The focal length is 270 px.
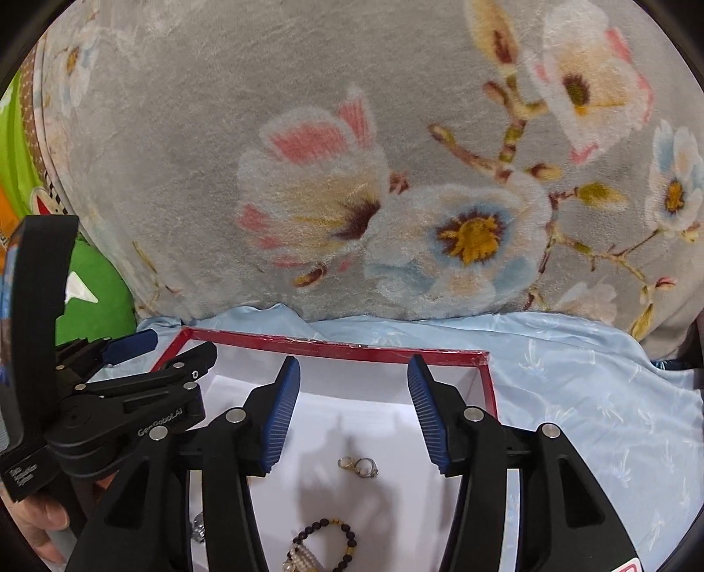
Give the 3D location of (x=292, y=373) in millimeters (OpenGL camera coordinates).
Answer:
(-25, -32, -108)

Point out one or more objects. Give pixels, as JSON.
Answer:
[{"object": "rings", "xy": [357, 466]}, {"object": "beaded bracelet", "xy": [328, 543]}]

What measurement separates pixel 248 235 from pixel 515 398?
0.355 m

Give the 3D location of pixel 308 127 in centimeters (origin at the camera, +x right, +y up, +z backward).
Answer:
(-3.9, 14.5, -20.1)

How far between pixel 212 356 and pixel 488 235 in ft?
0.888

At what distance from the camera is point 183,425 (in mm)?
99

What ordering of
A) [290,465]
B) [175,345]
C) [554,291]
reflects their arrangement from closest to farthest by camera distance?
[290,465] → [175,345] → [554,291]

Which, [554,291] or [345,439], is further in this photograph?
[554,291]

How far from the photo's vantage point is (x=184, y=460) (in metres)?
0.061

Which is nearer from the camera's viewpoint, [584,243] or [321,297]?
[584,243]

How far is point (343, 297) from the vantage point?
357 millimetres

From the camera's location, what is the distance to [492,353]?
0.922ft

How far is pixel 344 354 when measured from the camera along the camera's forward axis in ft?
0.776

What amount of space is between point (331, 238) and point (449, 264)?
0.433 ft

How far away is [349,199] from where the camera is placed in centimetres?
25.3

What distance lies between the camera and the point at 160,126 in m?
0.199

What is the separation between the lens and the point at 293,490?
206 mm

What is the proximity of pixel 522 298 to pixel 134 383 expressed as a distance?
1.317 ft
